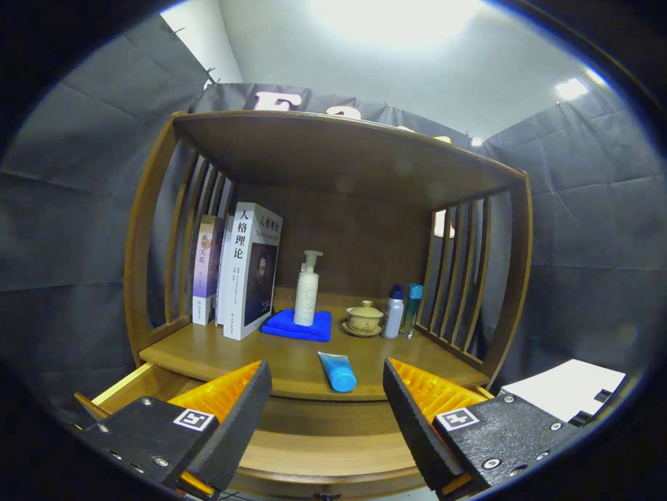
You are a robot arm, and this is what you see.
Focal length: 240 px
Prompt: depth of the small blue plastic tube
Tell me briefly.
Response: 25.2 cm.

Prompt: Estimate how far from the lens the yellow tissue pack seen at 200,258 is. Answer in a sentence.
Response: I can't answer that: there isn't a yellow tissue pack in the photo.

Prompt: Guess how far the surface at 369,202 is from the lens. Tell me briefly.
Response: 61.7 cm or so.

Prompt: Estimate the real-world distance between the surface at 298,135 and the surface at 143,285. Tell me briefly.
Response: Just about 32.1 cm.

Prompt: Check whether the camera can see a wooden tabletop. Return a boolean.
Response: True

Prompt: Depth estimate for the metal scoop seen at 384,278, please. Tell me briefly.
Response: I can't find the metal scoop in this picture.

